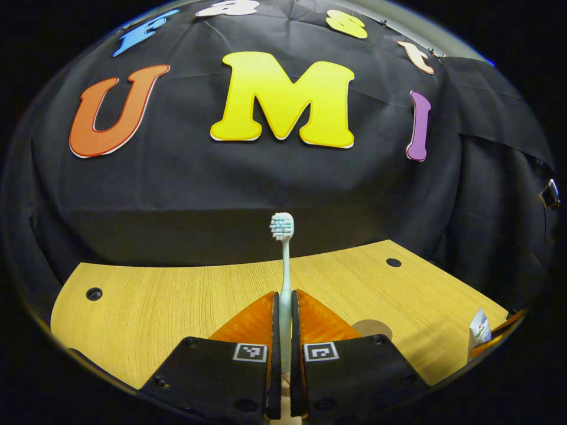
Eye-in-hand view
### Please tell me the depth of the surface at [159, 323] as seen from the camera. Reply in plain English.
The surface at [159, 323] is at a depth of 25 cm.

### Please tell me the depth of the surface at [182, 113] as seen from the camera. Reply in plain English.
The surface at [182, 113] is at a depth of 32 cm.

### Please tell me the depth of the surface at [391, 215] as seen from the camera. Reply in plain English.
The surface at [391, 215] is at a depth of 61 cm.

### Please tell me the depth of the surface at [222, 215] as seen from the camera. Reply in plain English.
The surface at [222, 215] is at a depth of 42 cm.

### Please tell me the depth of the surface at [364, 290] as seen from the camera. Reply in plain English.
The surface at [364, 290] is at a depth of 39 cm.

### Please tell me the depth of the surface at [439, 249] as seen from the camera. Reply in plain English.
The surface at [439, 249] is at a depth of 74 cm.

